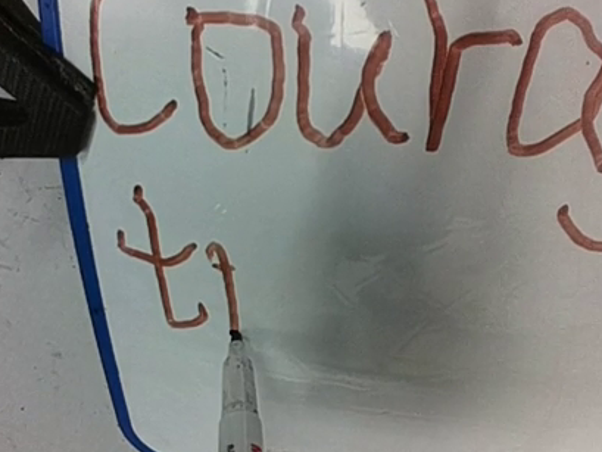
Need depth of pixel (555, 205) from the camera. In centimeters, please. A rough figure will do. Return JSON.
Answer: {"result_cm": 10}
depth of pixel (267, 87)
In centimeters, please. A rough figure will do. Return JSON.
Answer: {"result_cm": 11}
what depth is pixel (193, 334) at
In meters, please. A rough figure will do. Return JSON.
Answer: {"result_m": 0.14}
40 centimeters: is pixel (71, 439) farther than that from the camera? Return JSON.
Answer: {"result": false}
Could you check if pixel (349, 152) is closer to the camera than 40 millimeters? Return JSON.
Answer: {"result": false}
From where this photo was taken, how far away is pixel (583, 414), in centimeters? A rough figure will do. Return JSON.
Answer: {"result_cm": 13}
